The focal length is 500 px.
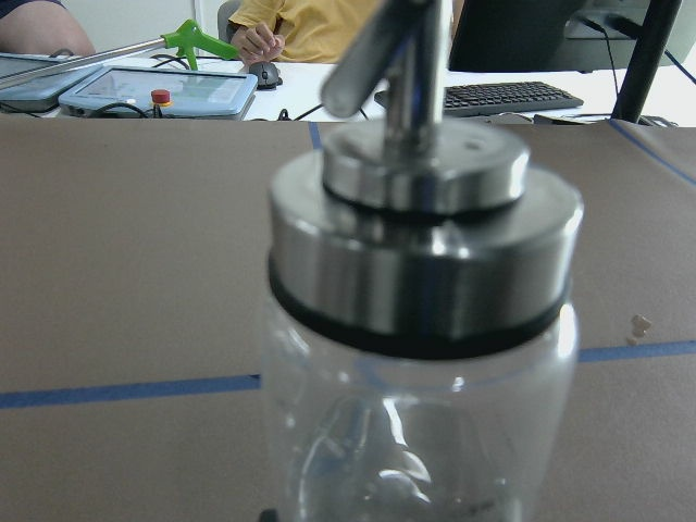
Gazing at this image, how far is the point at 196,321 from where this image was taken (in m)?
0.307

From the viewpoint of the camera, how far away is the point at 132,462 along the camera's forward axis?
227 mm

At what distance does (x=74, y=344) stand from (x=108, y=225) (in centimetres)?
12.9

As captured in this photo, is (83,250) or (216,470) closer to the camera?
(216,470)

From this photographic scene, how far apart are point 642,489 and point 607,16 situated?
736 mm

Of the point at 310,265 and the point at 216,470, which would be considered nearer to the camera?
the point at 216,470

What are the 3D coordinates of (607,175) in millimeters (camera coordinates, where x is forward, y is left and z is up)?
(544, -279, 91)

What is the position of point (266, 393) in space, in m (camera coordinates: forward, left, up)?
(0.276, 0.045, -0.073)

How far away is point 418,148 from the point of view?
31.1 cm

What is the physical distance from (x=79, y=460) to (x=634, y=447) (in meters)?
0.268

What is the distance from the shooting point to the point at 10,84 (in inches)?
31.88

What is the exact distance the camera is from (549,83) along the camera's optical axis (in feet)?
3.919

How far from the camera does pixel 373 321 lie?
275mm

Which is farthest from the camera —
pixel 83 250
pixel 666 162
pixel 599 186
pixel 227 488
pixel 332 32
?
pixel 332 32

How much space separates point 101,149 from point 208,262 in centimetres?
22.9

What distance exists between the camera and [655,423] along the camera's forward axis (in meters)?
0.269

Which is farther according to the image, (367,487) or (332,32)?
(332,32)

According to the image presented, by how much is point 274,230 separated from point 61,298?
139mm

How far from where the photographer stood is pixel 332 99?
0.901ft

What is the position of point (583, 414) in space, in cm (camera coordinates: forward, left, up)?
(27.0, -12.6, -8.4)

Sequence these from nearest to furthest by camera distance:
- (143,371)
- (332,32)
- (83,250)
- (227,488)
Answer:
(227,488)
(143,371)
(83,250)
(332,32)

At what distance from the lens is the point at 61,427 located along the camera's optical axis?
0.239 metres

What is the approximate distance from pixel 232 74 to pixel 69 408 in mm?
865
